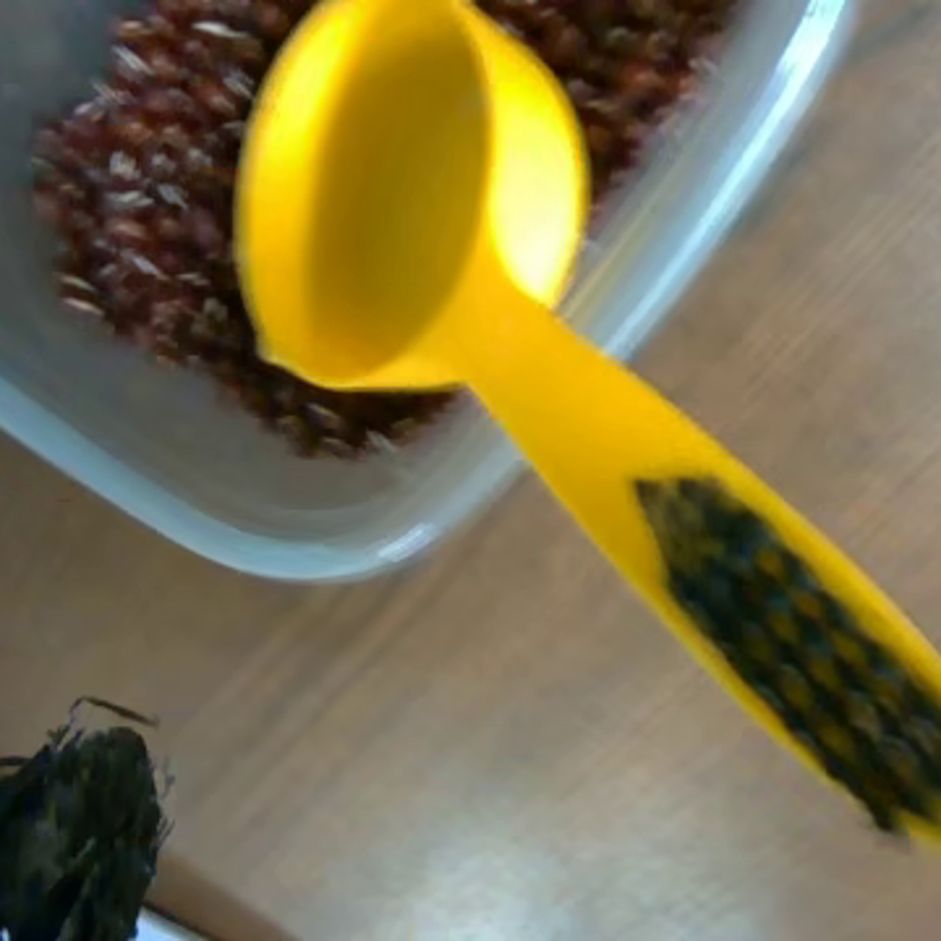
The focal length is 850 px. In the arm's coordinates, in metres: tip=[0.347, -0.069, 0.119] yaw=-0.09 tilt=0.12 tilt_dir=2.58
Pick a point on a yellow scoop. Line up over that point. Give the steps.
Yellow scoop: at (414, 155)
Where the gripper would land: (623, 424)
Error right in the picture ≈ -0.032 m
Error up in the picture ≈ 0.064 m
Picture right, in the arm's axes = (cos(yaw), sin(yaw)) = (cos(-0.09), sin(-0.09)) = (0.996, -0.090)
Picture up, in the arm's axes = (-sin(yaw), cos(yaw)) = (0.090, 0.996)
Move = error right · picture right + error up · picture up = -0.032 · (0.996, -0.090) + 0.064 · (0.090, 0.996) = (-0.026, 0.067) m
Goal = tip + move = (0.347, -0.069) + (-0.026, 0.067) = (0.321, -0.002) m
Length of the move = √((-0.026)² + 0.067²) = 0.072 m
Lined up to begin with (within 0.02 m)? 0.072 ≥ 0.02, so no
